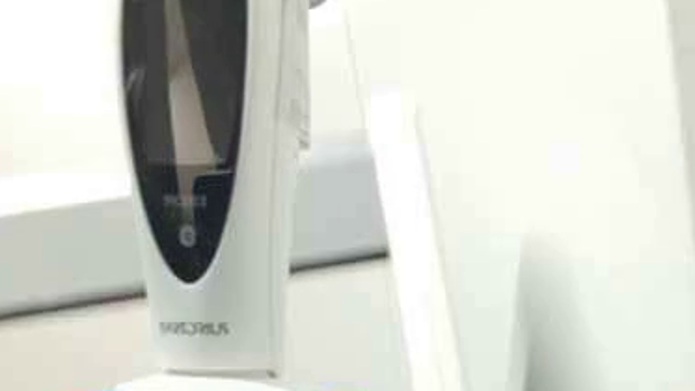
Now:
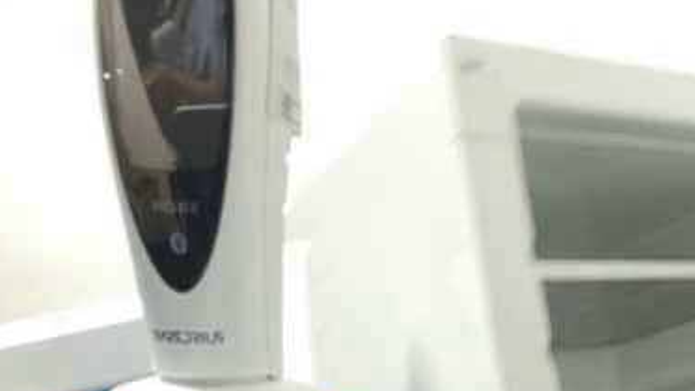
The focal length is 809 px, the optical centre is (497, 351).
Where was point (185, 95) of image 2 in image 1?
moved
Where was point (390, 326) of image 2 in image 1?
[485, 219]
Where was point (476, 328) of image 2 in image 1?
[662, 232]
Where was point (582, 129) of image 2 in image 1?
out of view
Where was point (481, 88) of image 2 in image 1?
out of view
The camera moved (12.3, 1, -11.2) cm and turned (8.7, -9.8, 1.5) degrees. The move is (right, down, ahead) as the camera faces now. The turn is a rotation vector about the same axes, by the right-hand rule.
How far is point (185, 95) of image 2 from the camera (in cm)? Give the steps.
Match in image 1: it moved, so can't triangulate
Estimated depth ≈ 10.2 cm
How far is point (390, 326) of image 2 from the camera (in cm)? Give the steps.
Match in image 1: (485, 219)
Lens distortion: small
Without the rotation = (485, 219) rotated by (-8.7, 9.8, -1.5) degrees = (622, 341)
Shift in x = 622 - 390 = 232 px
Pixels from centre = 622 - 497 = 125 px
Depth = (focal length × move right - pixels from centre × move ahead) / shift = (809 × 12.3 - 125 × (-11.2)) / 232 = (9950.7 - (-1400)) / 232 = 11350.7 / 232 = 48.9 cm
